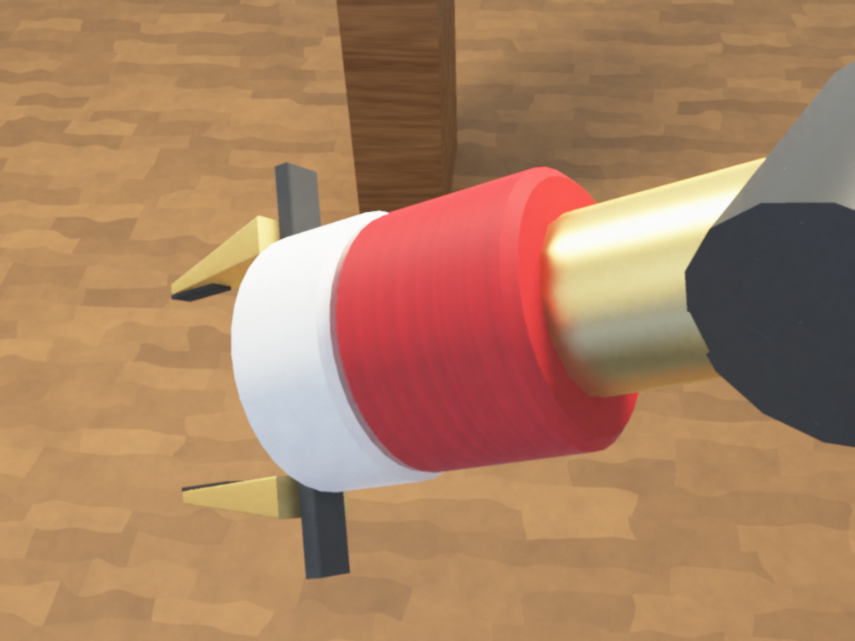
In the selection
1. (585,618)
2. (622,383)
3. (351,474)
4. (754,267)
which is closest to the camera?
(754,267)

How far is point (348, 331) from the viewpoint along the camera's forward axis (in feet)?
0.813

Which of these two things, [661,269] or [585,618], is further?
[585,618]

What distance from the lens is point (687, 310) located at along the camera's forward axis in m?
0.215

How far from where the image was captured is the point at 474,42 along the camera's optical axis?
250.4cm

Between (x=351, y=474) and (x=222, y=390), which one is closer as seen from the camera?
(x=351, y=474)

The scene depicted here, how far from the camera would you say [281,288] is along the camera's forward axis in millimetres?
263

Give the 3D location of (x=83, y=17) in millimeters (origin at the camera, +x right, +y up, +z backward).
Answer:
(-896, 790, -2660)

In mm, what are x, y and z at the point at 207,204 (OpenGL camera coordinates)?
(-454, 239, -2108)

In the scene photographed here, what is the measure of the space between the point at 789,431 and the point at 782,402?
1536 mm

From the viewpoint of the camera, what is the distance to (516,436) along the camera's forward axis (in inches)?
9.39

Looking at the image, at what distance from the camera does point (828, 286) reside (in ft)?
0.621

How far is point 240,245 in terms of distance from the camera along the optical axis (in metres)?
0.304

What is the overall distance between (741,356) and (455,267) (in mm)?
65

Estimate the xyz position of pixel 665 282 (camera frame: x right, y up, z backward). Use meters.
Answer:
(0.050, 0.008, -0.217)

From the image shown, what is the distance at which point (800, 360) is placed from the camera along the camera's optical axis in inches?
8.06

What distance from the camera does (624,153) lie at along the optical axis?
2.176 m

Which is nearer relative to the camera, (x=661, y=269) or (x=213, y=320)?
(x=661, y=269)

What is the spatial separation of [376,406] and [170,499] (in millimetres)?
1437

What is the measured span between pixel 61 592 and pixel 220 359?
0.483 m

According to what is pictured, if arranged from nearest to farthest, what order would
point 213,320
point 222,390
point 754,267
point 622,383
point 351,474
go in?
point 754,267 < point 622,383 < point 351,474 < point 222,390 < point 213,320

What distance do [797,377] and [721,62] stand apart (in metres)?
2.366

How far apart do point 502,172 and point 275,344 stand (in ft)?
6.317
